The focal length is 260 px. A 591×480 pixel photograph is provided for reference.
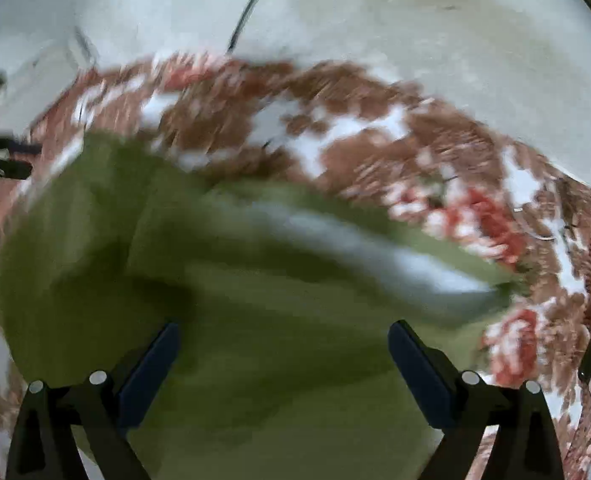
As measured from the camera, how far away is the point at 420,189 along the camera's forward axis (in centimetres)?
35.1

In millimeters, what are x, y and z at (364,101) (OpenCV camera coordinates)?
(124, -249, 406)

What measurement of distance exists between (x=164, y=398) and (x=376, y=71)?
1.979 ft

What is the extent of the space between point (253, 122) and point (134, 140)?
9.64 inches

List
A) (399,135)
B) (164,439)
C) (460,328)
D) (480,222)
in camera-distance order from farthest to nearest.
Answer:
(399,135) → (480,222) → (460,328) → (164,439)

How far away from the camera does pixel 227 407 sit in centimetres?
20.4

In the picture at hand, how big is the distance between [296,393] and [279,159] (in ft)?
1.041

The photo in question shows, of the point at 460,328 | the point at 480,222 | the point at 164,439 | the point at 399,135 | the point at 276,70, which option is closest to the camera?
the point at 164,439

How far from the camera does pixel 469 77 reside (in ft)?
1.092

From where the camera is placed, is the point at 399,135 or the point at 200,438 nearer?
the point at 200,438

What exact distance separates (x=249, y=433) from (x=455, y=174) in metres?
0.446

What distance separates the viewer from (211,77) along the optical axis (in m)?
0.465

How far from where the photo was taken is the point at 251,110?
0.436 meters

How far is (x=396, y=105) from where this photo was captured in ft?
1.281

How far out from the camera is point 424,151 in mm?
368

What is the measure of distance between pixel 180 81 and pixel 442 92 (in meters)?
0.556

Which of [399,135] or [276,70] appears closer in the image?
[399,135]

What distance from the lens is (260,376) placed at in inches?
8.84

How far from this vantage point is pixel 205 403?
0.668ft

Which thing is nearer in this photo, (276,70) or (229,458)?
(229,458)

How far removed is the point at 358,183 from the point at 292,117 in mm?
173

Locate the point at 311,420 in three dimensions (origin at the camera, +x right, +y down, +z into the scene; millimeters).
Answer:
(17, 172, 204)

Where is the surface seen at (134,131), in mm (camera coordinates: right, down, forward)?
(-329, -229, 427)
